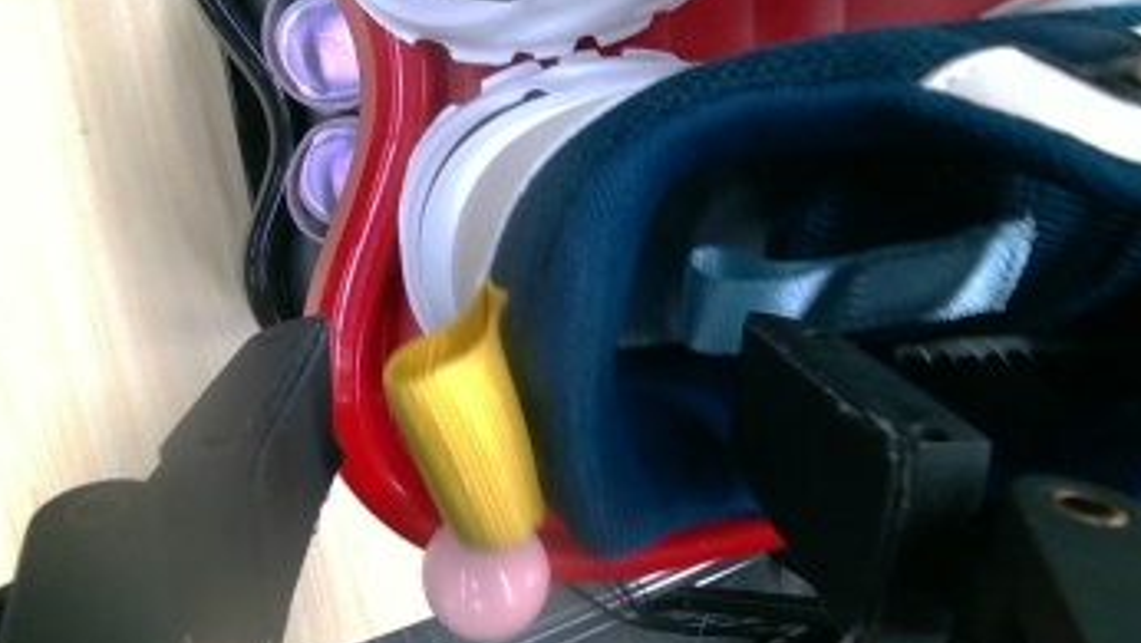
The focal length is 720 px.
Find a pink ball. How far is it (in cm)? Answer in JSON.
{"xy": [483, 585], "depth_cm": 16.3}
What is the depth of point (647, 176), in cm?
9.1
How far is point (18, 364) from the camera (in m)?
0.431
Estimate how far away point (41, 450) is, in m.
0.443
